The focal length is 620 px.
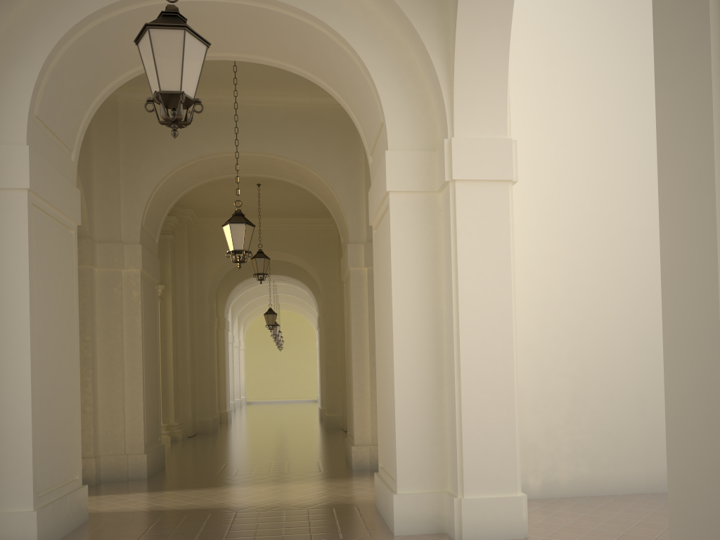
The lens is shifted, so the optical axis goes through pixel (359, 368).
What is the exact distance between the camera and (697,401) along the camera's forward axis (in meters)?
2.45

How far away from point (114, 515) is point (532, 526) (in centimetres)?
500

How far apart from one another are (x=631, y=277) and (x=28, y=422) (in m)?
7.40

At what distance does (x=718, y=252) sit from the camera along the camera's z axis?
2.31 meters

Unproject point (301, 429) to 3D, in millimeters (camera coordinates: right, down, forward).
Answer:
(-1874, 1948, 19659)

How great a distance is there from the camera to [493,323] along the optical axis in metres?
6.13

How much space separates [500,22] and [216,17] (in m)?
3.08

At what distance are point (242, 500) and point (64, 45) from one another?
224 inches

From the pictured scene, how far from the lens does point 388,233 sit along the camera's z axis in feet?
21.6

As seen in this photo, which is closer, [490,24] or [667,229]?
[667,229]

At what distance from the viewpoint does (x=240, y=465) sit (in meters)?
11.7

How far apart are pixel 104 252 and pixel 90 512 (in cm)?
459

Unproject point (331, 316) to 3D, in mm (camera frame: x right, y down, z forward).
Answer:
(-897, -1644, 19394)

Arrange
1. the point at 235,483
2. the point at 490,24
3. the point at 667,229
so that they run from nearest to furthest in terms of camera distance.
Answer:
the point at 667,229, the point at 490,24, the point at 235,483

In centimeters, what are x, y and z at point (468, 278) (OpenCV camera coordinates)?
(108, -89, 611)

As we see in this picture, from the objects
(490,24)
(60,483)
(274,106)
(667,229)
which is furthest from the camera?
(274,106)

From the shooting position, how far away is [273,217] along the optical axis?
1895cm

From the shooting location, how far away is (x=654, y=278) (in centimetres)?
823

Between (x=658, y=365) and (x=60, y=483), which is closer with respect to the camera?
(x=60, y=483)

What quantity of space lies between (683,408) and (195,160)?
396 inches

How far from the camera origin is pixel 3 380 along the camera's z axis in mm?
6005

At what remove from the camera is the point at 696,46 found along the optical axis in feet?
7.89
